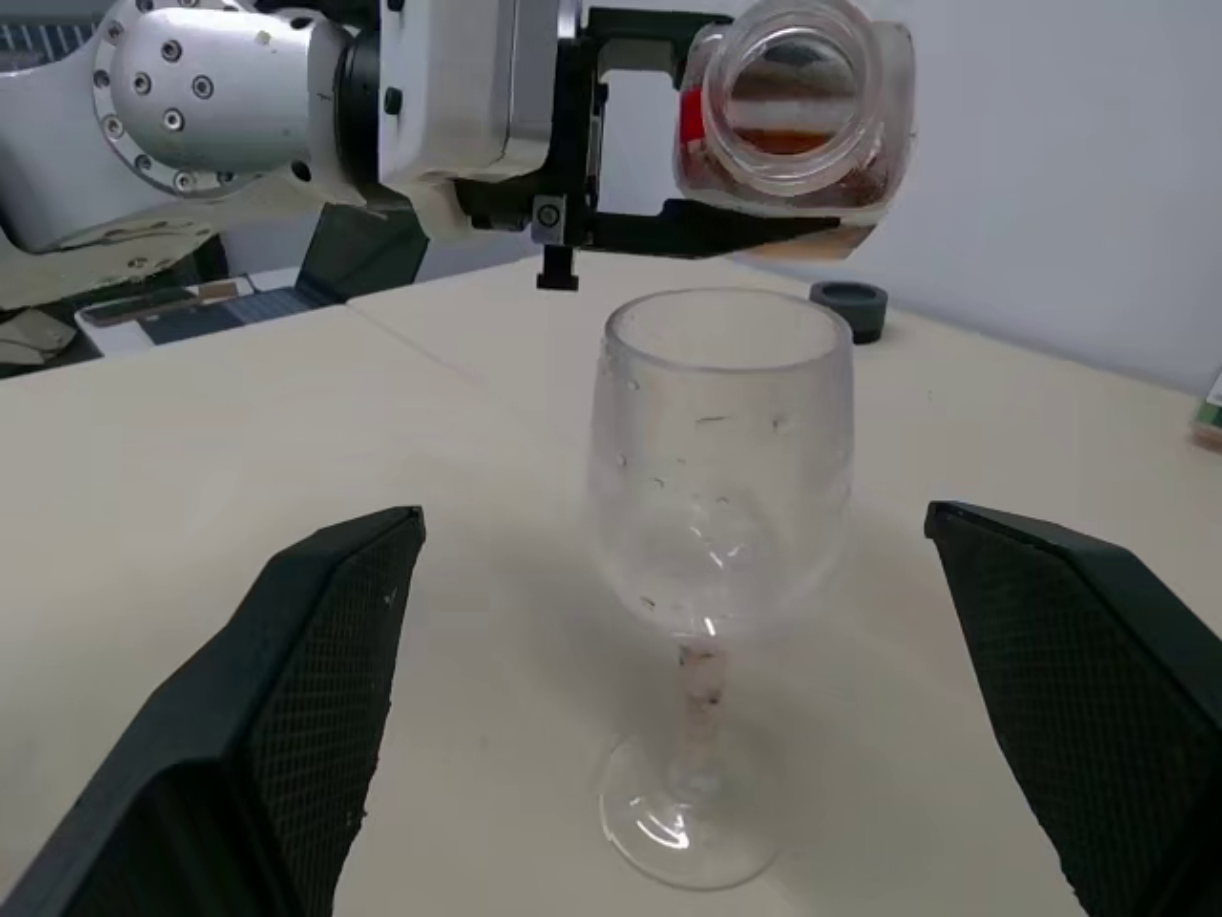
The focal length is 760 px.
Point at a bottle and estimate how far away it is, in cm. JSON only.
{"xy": [799, 90], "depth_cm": 17.6}
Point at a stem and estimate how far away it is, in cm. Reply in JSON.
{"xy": [701, 663], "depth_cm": 22.3}
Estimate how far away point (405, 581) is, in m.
0.095
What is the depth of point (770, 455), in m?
0.175
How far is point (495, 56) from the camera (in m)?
0.151
